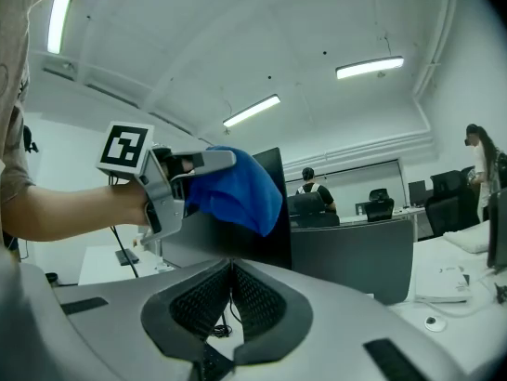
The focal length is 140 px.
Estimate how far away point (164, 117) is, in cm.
292.2
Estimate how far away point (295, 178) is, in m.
3.436
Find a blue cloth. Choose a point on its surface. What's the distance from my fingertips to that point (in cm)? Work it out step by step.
Where the fingertips would meet: pixel (224, 253), depth ≈ 10.7 cm
Blue cloth: pixel (242, 195), depth ≈ 21.4 cm
Forward = object depth − fingertip depth = 21.4 − 10.7 = 10.7 cm
Right of the fingertips ≈ 2.1 cm
Down from the fingertips ≈ -4.1 cm
Total distance = √(forward² + right² + down²) = √(10.7² + 2.1² + (-4.1)²) = 11.6 cm
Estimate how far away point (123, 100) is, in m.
2.181
